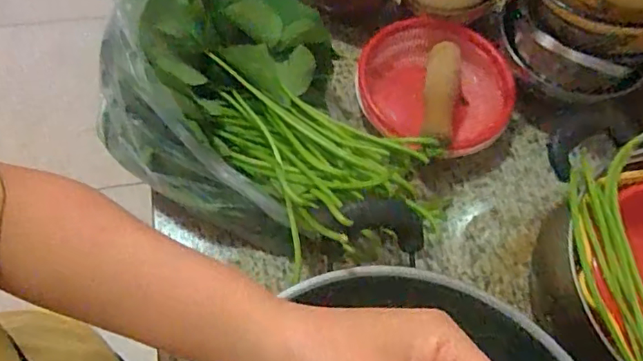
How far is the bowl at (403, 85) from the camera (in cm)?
63.4
